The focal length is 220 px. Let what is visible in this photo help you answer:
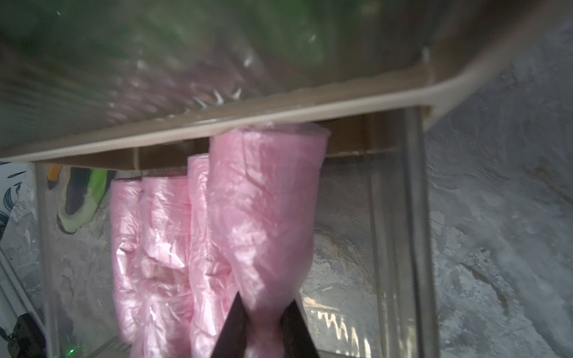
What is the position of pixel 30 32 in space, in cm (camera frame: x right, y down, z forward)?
(-4.6, -2.5, 3.5)

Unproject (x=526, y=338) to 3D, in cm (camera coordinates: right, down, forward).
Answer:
(16.6, 10.4, 17.4)

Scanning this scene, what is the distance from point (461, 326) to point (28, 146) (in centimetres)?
28.8

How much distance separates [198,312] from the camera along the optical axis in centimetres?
10.3

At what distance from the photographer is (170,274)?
114 millimetres

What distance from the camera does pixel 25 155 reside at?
91 mm

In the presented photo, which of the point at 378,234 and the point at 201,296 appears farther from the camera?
the point at 378,234

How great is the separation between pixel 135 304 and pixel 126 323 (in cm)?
1.4

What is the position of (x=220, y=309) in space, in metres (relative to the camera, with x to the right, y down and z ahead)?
(-0.030, 0.054, 0.098)

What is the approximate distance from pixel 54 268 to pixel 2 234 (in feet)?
0.69

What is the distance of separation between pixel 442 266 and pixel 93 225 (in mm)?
418

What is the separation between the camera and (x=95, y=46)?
0.130 ft

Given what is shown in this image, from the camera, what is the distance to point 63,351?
309 mm

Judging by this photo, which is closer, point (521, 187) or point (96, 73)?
point (96, 73)

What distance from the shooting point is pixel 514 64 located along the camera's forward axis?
184 millimetres

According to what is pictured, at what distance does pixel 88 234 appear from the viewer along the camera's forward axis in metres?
0.30

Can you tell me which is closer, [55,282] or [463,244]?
[463,244]

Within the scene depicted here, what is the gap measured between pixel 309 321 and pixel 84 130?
0.718 ft

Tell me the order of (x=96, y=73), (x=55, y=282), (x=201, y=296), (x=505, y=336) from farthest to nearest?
(x=55, y=282) → (x=505, y=336) → (x=201, y=296) → (x=96, y=73)

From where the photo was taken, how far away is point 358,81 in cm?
5.5

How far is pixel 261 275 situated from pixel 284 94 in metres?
0.05

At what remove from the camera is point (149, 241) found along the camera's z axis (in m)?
0.11

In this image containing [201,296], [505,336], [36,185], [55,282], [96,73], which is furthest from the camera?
[36,185]
